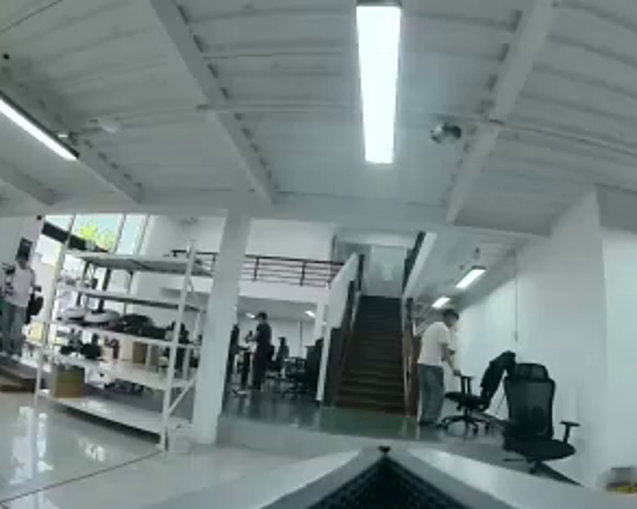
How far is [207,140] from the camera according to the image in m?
3.086

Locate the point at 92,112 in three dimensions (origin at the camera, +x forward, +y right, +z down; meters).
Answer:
(2.752, -2.101, -1.332)

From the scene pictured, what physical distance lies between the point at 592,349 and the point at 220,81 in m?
3.669

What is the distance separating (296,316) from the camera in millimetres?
6247

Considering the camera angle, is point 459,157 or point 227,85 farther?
point 459,157

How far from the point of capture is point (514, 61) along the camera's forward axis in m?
1.554

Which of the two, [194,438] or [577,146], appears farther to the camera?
[194,438]

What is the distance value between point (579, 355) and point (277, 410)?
353.4cm

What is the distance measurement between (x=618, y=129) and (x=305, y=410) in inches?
180.43

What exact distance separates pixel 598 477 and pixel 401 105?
326.8cm

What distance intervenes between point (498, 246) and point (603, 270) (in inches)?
82.55

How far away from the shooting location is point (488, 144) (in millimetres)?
2193

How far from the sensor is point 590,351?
213.8 cm

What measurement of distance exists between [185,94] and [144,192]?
2.168 metres

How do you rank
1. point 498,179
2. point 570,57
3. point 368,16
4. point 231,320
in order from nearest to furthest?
point 368,16, point 570,57, point 498,179, point 231,320

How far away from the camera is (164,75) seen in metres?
2.310

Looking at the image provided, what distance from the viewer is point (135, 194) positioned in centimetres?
410.6

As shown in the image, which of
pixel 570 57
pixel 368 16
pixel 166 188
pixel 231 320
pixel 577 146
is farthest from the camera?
pixel 166 188

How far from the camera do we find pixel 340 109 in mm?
2275

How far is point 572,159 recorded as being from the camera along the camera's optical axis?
225.1cm

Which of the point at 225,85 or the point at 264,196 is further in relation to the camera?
the point at 264,196

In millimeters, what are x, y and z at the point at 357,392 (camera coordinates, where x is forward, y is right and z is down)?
(5121, 607, 2294)

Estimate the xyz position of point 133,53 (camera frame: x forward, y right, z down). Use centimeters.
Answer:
(211.0, -134.4, -143.9)
